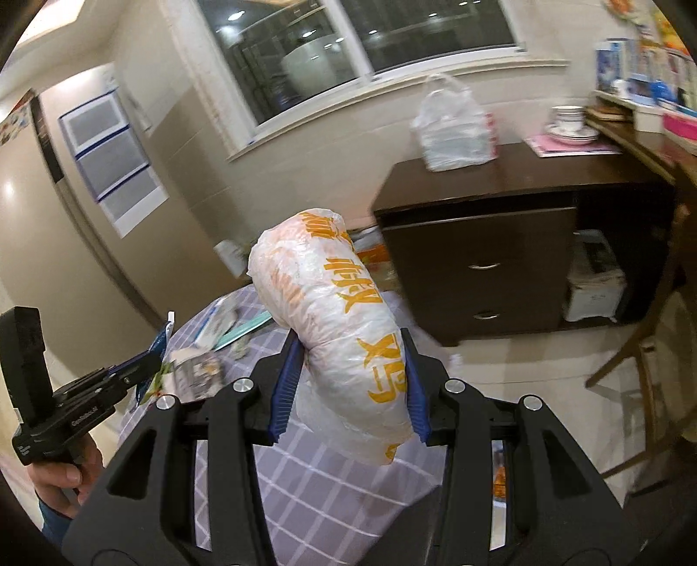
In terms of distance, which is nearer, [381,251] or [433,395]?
[433,395]

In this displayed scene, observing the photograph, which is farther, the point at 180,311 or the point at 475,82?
the point at 180,311

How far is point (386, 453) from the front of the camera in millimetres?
103

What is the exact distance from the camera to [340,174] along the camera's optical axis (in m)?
1.147

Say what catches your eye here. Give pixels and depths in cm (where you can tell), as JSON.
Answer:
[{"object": "dark brown cabinet", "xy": [478, 262], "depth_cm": 70.6}, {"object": "knotted white carrier bag", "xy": [453, 131], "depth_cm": 67.2}, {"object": "wooden chair", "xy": [640, 348]}, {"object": "crumpled white plastic bag", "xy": [335, 330], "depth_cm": 9.4}]

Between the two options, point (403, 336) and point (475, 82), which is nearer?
point (403, 336)

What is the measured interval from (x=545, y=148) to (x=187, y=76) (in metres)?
1.659

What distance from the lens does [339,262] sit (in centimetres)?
10.5

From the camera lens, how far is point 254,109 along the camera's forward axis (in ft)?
3.907

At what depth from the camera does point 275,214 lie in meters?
1.437

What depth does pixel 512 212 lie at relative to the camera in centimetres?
56.4

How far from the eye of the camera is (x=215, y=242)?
180.3cm

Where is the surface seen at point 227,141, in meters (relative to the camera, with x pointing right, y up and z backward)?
(-0.634, 0.659, -1.178)

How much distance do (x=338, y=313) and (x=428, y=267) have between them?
733mm

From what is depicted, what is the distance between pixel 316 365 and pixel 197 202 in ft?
6.146

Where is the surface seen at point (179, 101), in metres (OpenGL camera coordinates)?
(-0.966, 0.949, -1.073)

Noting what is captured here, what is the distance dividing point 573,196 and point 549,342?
596mm

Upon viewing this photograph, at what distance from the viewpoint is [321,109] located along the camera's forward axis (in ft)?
3.120
